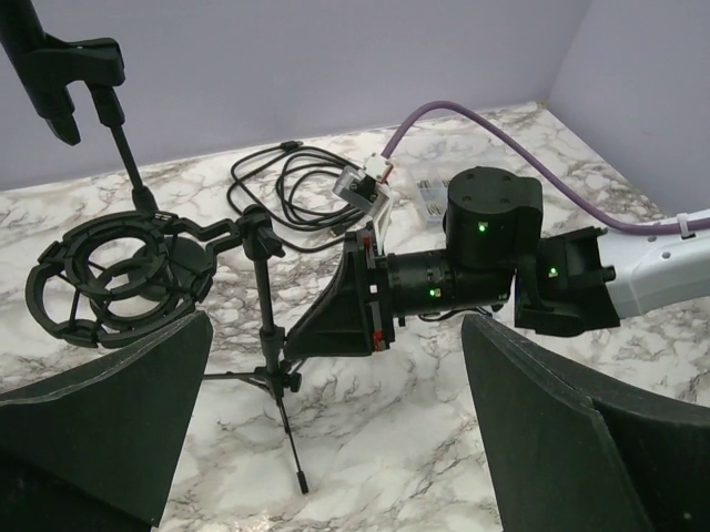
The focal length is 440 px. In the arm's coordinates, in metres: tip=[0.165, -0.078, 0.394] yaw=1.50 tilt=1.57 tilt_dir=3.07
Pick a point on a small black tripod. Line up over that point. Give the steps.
Small black tripod: pixel (274, 377)
Going straight down, the gripper lands at: (315, 527)
Gap right in the picture ≈ -0.051 m
Gap up in the picture ≈ 0.125 m
Picture right, in the arm's axes = (cos(yaw), sin(yaw)) = (cos(1.50), sin(1.50)) = (0.071, 0.997)
Picture up, in the arm's axes = (-sin(yaw), cos(yaw)) = (-0.997, 0.071)
Move = gap right × picture right + gap up × picture up = -0.051 × (0.071, 0.997) + 0.125 × (-0.997, 0.071) = (-0.128, -0.042) m
Target = tip + move = (0.165, -0.078) + (-0.128, -0.042) = (0.037, -0.120) m
Distance to move = √((-0.128)² + (-0.042)²) = 0.135 m
Lined up before the move (within 0.02 m)? 0.135 ≥ 0.02, so no
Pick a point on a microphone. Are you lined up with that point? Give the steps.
Microphone: pixel (23, 36)
Going straight down, the gripper lands at: (315, 527)
Gap right in the picture ≈ -0.258 m
Gap up in the picture ≈ 0.288 m
Picture right, in the arm's axes = (cos(yaw), sin(yaw)) = (cos(1.50), sin(1.50)) = (0.071, 0.997)
Picture up, in the arm's axes = (-sin(yaw), cos(yaw)) = (-0.997, 0.071)
Move = gap right × picture right + gap up × picture up = -0.258 × (0.071, 0.997) + 0.288 × (-0.997, 0.071) = (-0.305, -0.237) m
Target = tip + move = (0.165, -0.078) + (-0.305, -0.237) = (-0.140, -0.315) m
Distance to move = √((-0.305)² + (-0.237)²) = 0.386 m
Lined up (within 0.02 m)? 0.386 ≥ 0.02, so no
